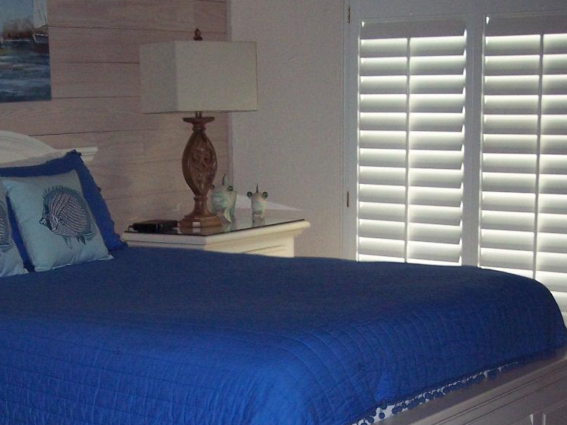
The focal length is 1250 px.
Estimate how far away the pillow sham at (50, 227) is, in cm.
440.0
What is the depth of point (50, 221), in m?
4.330
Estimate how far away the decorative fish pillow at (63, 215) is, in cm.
440.0
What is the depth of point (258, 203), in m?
5.633
